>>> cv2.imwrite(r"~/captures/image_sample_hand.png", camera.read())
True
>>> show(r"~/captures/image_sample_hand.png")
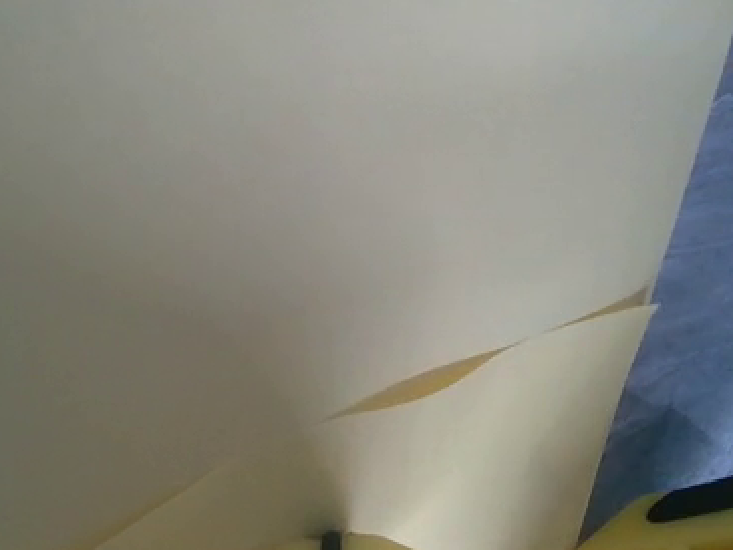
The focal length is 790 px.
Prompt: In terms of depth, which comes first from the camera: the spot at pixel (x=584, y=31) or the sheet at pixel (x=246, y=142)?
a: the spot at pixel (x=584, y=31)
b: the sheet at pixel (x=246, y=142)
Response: b: the sheet at pixel (x=246, y=142)

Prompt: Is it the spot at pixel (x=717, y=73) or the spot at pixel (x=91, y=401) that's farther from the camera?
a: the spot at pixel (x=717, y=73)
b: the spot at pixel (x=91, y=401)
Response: a: the spot at pixel (x=717, y=73)

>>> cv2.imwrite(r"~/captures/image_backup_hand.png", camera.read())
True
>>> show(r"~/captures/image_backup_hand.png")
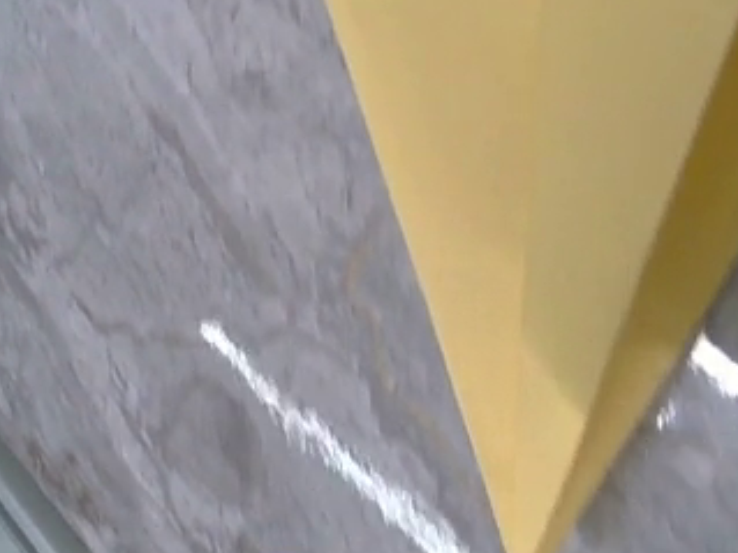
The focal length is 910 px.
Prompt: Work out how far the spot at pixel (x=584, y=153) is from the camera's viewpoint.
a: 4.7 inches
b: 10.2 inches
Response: a: 4.7 inches

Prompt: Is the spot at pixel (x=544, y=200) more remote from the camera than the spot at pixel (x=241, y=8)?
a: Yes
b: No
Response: b: No

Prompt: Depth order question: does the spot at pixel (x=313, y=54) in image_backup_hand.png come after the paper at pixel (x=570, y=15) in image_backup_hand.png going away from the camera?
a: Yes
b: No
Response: a: Yes

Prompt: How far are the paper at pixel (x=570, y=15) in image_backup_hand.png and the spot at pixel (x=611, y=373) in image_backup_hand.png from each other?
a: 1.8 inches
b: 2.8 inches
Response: a: 1.8 inches

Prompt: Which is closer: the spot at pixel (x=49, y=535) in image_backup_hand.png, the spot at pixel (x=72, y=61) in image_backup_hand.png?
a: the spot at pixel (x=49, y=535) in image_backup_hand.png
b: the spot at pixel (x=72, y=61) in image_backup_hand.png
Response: b: the spot at pixel (x=72, y=61) in image_backup_hand.png

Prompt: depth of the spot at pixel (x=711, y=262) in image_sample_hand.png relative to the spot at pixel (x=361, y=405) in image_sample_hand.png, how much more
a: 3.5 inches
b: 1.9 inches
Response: b: 1.9 inches

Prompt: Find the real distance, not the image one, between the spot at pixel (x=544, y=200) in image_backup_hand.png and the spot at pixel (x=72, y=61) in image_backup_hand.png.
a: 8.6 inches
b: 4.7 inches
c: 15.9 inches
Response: b: 4.7 inches

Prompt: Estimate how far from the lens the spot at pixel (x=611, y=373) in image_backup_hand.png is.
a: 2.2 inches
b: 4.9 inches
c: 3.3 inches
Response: b: 4.9 inches

